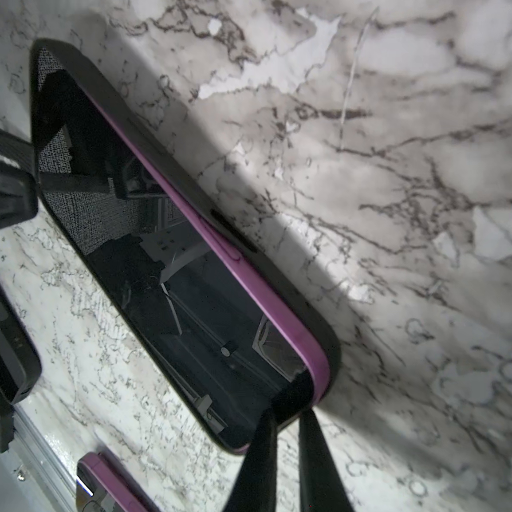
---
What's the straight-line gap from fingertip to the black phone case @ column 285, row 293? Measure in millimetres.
40
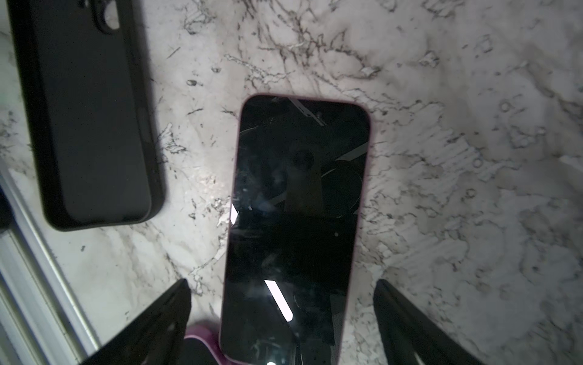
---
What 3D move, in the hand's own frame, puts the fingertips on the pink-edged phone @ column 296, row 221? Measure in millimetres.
right by 9 / up by 12 / forward by 33
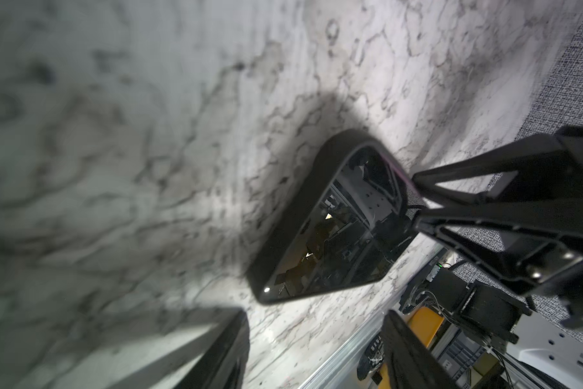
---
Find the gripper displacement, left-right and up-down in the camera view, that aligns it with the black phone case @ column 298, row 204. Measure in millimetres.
left by 5 / up by 49
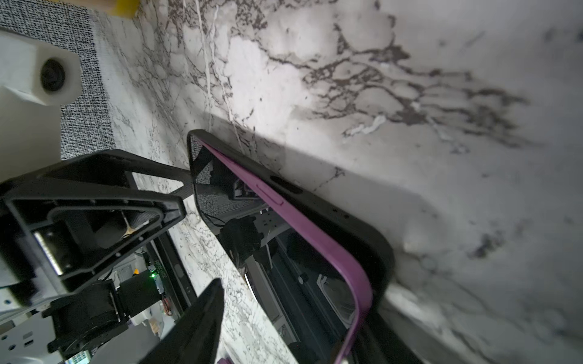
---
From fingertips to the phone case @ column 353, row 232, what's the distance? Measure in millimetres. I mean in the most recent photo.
45
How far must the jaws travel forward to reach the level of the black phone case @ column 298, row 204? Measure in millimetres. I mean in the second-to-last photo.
12
